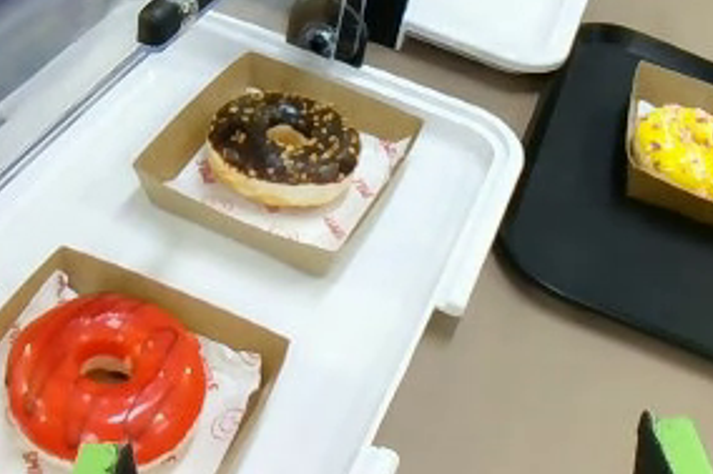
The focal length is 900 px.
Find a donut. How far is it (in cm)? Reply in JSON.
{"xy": [104, 369], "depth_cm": 41.0}
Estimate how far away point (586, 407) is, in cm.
47.3
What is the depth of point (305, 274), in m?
0.505
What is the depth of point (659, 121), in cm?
64.0
